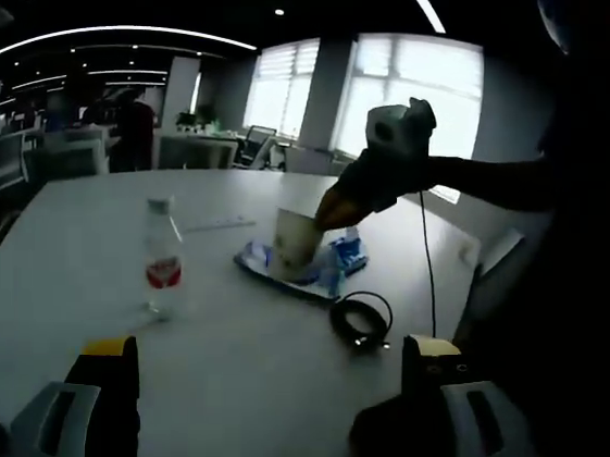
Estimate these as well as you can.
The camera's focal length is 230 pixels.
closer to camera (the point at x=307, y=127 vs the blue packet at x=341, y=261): The blue packet at x=341, y=261
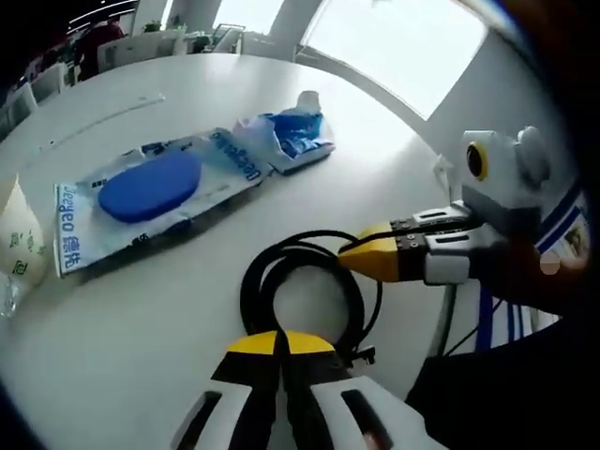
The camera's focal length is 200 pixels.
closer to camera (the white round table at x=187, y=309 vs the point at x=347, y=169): The white round table at x=187, y=309
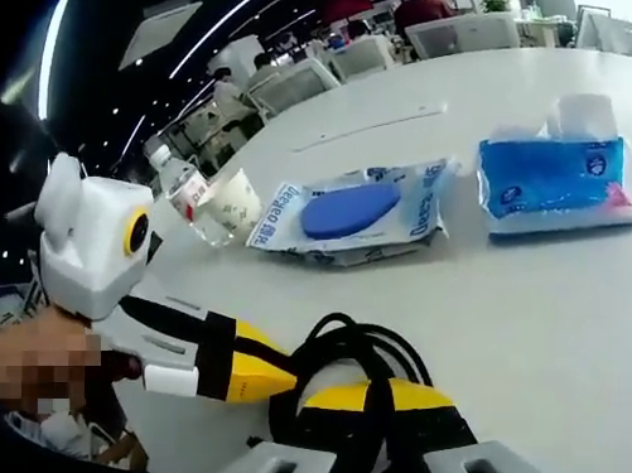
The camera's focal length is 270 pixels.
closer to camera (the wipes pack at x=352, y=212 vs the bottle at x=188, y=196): The wipes pack
